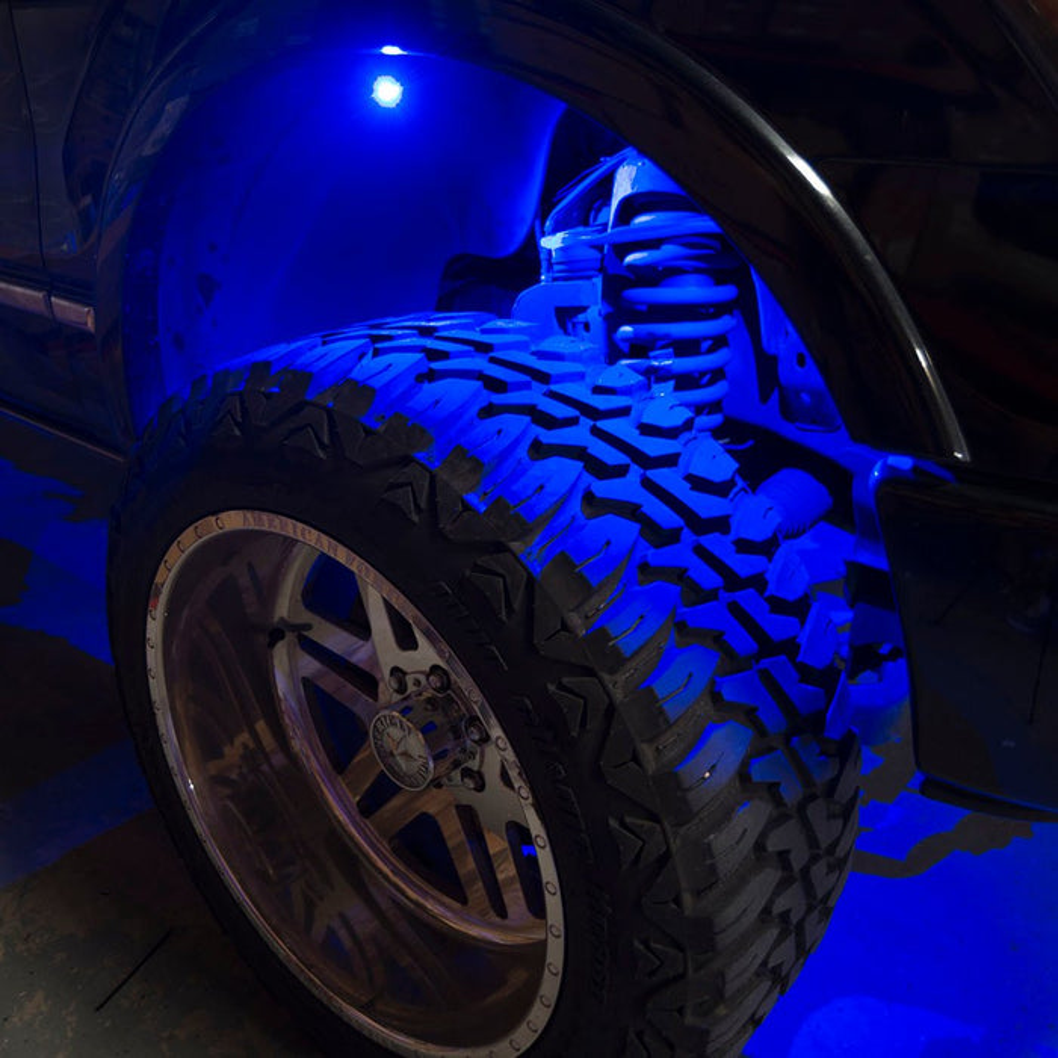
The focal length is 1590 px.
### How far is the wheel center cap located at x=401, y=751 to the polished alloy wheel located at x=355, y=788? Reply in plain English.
Looks like 0.8 ft.

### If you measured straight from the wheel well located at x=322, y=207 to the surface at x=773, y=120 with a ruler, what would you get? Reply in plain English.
I get 2.7 ft.

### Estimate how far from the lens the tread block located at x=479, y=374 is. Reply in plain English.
Somewhere near 4.8 ft.

